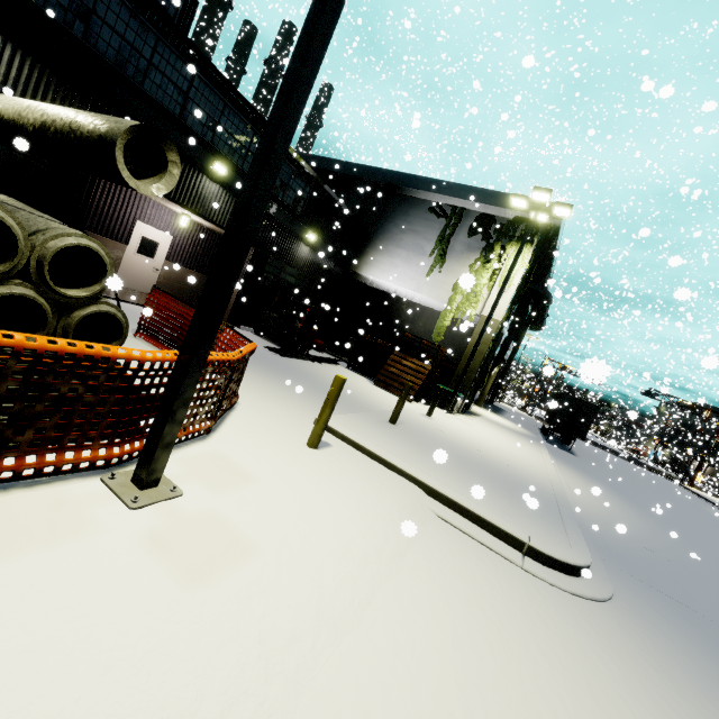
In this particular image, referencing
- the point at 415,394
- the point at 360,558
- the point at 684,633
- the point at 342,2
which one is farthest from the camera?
the point at 415,394

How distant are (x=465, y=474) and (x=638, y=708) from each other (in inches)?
175

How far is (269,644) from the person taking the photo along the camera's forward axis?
8.04 feet

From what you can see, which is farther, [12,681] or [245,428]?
[245,428]

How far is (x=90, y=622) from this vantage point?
2.09m

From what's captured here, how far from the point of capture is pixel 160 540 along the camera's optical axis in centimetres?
289

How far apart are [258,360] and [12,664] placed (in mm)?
9685

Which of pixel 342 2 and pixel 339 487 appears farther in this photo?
pixel 339 487

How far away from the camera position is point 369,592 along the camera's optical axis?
3.44 meters

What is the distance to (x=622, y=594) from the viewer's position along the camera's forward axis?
19.2ft

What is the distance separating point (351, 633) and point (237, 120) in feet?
49.1

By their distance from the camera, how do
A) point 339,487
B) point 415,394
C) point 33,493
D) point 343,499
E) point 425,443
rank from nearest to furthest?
point 33,493 < point 343,499 < point 339,487 < point 425,443 < point 415,394

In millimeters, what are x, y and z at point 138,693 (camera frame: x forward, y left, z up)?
(1856, 1140, -1726)

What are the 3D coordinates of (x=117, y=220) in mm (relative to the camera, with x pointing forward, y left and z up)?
(12422, 8365, 4794)

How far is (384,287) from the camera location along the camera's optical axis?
75.2 feet

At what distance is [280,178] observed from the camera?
15164mm

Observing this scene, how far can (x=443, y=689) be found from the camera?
2.78 meters

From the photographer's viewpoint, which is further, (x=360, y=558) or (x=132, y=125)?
(x=132, y=125)

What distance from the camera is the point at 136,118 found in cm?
1003

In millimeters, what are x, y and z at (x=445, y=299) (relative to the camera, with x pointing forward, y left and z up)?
(18969, -4535, 3171)

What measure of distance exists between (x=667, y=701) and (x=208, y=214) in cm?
1539

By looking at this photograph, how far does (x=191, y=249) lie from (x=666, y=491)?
114ft

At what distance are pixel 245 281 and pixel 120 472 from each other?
522 inches
